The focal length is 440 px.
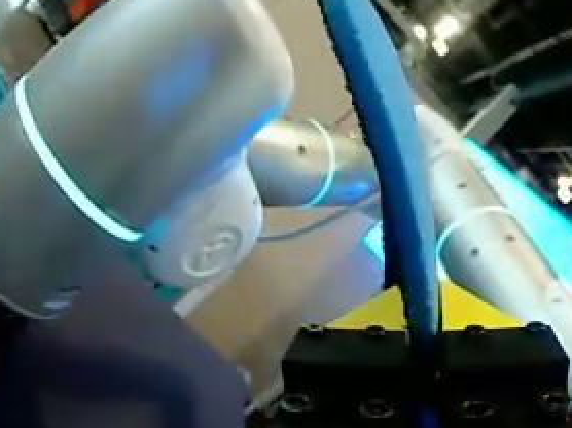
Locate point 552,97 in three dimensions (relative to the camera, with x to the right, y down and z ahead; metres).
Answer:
(4.313, -1.820, 5.954)

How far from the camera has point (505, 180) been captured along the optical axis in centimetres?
157.6

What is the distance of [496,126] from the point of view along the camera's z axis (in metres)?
7.141

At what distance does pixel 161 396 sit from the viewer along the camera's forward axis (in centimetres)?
72.5

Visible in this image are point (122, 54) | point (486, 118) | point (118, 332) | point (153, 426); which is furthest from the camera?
point (486, 118)

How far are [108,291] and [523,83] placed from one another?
7423 mm

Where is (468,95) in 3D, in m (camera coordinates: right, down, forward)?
(3.667, -2.378, 8.035)

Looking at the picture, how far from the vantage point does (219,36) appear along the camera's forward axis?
16.3 centimetres

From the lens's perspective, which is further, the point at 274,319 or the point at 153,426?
the point at 274,319

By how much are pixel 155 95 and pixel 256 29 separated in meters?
0.050

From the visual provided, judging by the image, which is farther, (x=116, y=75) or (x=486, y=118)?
(x=486, y=118)

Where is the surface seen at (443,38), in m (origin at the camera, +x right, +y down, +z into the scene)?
(2.857, -3.267, 7.229)

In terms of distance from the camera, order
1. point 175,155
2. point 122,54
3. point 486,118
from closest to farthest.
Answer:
1. point 122,54
2. point 175,155
3. point 486,118

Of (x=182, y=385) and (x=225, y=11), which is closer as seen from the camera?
(x=225, y=11)

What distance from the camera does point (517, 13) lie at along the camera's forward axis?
17.534ft

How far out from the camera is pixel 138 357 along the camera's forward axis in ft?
2.513

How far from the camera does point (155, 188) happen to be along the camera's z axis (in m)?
0.191

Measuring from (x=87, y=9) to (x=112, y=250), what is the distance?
13.233 ft

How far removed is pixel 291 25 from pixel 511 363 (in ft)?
7.517

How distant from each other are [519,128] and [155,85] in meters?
8.670

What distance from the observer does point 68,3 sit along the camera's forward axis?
3343 mm

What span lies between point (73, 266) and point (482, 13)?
7284 mm

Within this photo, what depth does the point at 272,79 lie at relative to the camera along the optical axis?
0.185 meters
